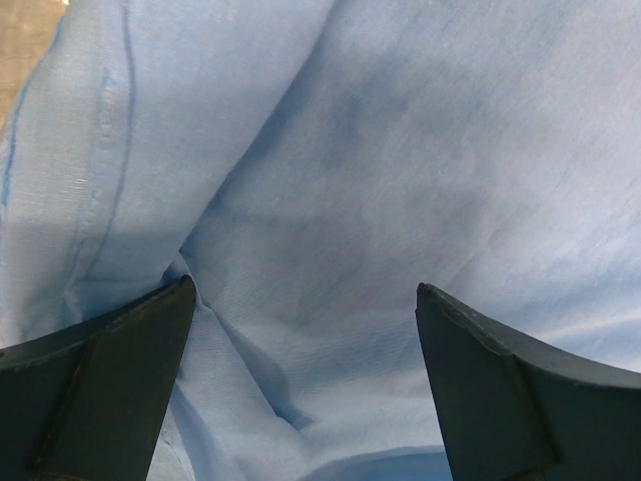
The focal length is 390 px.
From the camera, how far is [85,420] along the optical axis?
0.082 metres

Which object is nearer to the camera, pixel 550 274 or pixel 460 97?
pixel 460 97

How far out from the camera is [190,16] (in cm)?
11.4

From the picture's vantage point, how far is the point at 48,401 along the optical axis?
71 mm

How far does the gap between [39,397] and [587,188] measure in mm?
200

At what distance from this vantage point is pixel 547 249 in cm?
18.6

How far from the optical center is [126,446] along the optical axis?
0.326 feet

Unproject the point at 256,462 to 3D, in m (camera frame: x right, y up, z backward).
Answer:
(-0.031, -0.110, -0.194)

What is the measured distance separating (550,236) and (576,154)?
0.041 metres

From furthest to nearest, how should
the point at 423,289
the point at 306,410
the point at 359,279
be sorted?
1. the point at 306,410
2. the point at 359,279
3. the point at 423,289

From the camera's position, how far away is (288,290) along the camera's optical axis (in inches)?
6.72

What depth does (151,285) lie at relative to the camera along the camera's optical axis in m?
0.148

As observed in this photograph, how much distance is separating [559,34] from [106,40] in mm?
155

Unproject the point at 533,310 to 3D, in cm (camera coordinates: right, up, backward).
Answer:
(10.8, -3.4, -19.6)

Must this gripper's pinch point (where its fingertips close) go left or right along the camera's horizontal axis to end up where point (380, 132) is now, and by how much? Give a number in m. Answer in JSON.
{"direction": "right", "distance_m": 0.030}

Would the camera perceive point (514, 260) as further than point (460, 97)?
Yes

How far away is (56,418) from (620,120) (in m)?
0.203

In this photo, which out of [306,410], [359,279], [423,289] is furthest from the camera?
[306,410]

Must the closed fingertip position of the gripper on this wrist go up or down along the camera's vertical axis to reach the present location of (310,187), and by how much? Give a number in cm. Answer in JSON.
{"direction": "up", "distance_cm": 4.0}

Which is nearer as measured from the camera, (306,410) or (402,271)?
(402,271)

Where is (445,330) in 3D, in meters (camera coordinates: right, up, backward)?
(0.037, -0.026, -0.115)

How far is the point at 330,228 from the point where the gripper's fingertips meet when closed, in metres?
0.030

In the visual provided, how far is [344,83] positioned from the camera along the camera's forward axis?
143 millimetres

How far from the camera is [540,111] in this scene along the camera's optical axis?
153 millimetres

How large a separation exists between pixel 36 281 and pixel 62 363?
0.245 feet

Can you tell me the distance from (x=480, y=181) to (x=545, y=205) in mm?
36

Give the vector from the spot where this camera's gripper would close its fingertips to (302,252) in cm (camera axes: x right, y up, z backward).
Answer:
(-0.1, 1.4, -1.7)
